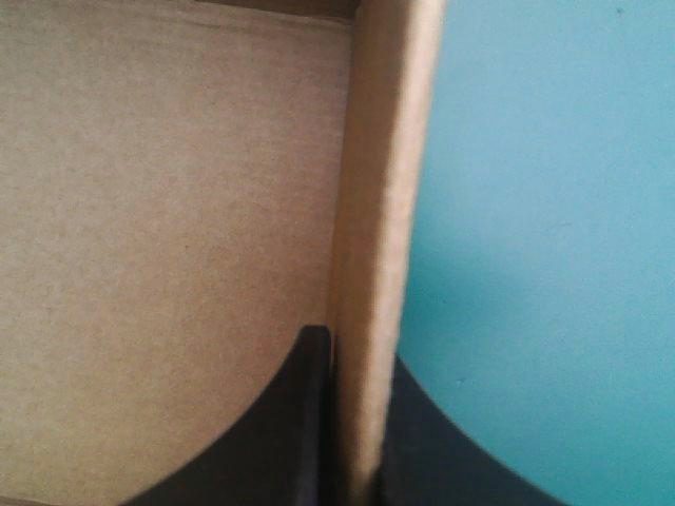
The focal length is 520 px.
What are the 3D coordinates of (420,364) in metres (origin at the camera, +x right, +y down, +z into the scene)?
(0.028, 0.045, 0.173)

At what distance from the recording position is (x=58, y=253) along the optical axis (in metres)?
0.167

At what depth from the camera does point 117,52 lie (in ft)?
0.505

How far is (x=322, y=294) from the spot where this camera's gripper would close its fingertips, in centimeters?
4.5

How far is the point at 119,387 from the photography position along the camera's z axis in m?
0.175

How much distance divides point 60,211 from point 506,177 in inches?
5.52

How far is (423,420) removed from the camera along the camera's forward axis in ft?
0.266

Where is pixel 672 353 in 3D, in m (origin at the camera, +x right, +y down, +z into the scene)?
(0.107, 0.040, 0.167)

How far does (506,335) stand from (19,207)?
0.524 feet

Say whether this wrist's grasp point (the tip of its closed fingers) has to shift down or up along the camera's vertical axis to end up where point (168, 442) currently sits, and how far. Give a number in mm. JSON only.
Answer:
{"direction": "down", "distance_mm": 40}

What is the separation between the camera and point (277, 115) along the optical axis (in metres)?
0.155

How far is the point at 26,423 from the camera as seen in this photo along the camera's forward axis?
0.181 m

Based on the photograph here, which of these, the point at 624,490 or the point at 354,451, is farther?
the point at 624,490

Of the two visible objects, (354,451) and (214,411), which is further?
(214,411)

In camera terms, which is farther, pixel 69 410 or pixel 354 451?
pixel 69 410

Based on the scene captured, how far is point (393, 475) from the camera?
6.6cm

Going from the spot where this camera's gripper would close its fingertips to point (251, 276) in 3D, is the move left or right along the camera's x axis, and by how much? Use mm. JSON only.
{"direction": "left", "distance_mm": 28}

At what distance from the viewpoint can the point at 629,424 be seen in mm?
171

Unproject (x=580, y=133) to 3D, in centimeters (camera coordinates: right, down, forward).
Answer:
(7.6, -3.0, 16.3)

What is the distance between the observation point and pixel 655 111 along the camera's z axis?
161mm

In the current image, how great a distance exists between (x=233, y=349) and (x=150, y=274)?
0.117 ft

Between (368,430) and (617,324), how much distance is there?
123 mm

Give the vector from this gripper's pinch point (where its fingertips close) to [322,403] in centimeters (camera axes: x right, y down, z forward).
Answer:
(-0.4, -0.1, -3.0)

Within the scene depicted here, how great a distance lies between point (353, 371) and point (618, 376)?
0.122 m

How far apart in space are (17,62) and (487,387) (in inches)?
6.97
